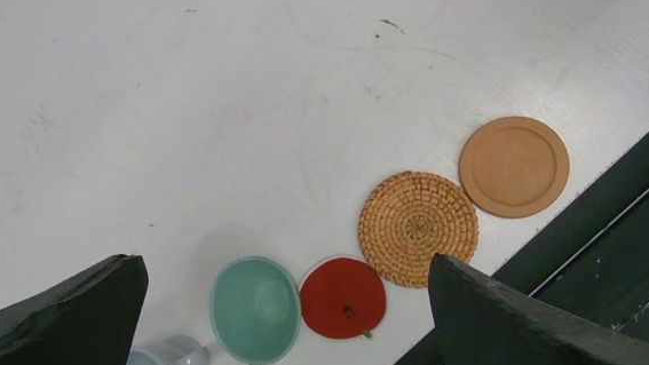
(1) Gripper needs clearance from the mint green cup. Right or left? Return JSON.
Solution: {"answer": "right"}
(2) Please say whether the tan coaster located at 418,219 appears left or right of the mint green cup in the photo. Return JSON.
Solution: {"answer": "right"}
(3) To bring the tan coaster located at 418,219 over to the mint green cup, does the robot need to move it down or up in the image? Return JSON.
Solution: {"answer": "down"}
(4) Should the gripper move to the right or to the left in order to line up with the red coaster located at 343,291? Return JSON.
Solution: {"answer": "right"}
